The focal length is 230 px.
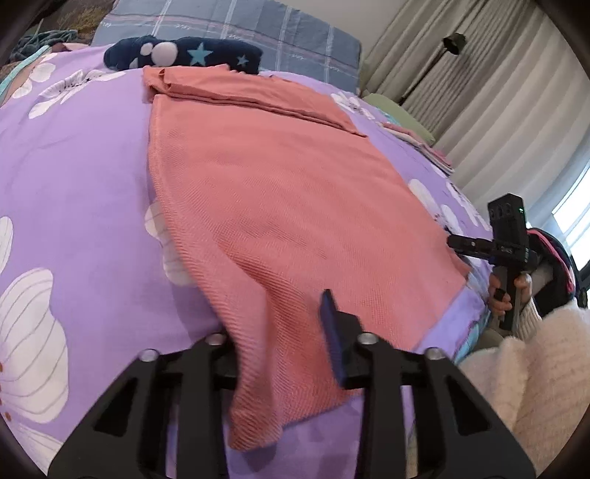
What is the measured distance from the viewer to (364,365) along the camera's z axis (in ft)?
0.226

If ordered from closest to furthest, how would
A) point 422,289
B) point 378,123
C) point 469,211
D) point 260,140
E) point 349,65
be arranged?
1. point 422,289
2. point 260,140
3. point 469,211
4. point 378,123
5. point 349,65

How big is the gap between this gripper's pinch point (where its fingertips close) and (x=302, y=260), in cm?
2.5

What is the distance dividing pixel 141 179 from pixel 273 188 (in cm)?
10.2

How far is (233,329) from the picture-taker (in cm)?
8.4

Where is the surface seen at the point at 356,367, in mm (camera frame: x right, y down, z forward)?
(22, 45, 68)

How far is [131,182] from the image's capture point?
0.126m

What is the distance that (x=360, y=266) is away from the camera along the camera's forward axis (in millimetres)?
163

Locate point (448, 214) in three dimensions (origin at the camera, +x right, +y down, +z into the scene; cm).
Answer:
(32.0, -5.3, 38.6)

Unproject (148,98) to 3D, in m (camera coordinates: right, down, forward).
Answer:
(-0.179, -0.174, 0.198)

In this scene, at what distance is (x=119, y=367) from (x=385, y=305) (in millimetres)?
167

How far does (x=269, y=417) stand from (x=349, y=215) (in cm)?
16.9

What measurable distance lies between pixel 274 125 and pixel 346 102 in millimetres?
679

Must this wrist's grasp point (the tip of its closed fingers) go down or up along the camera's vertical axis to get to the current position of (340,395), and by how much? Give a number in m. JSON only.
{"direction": "down", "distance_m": 0.047}

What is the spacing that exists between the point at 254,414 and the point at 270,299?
0.196ft

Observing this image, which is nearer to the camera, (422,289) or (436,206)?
(422,289)

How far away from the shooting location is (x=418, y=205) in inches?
12.09

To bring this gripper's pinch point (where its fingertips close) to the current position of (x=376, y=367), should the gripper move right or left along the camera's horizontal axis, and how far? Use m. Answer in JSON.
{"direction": "right", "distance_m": 0.027}

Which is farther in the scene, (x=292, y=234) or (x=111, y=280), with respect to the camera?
(x=292, y=234)

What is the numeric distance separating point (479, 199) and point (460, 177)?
0.183m

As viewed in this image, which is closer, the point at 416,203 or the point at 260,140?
the point at 260,140

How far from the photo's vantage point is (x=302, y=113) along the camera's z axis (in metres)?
0.331

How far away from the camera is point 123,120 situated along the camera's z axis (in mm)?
157

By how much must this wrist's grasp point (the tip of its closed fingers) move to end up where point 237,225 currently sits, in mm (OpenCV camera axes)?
(-33, -43, 5)

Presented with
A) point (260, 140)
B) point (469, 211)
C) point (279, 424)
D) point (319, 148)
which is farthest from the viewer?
point (469, 211)

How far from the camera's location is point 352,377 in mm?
65

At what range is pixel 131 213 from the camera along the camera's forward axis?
0.379 feet
